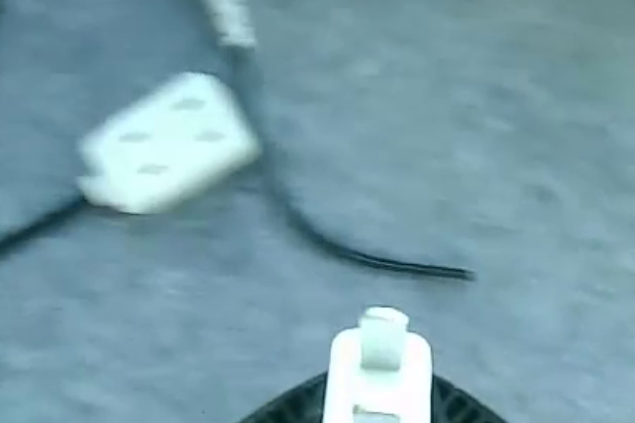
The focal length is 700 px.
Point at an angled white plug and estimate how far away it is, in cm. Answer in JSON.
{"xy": [183, 138], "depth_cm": 23.3}
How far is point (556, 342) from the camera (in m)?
0.262
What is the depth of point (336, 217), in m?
0.256
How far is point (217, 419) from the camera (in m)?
0.251
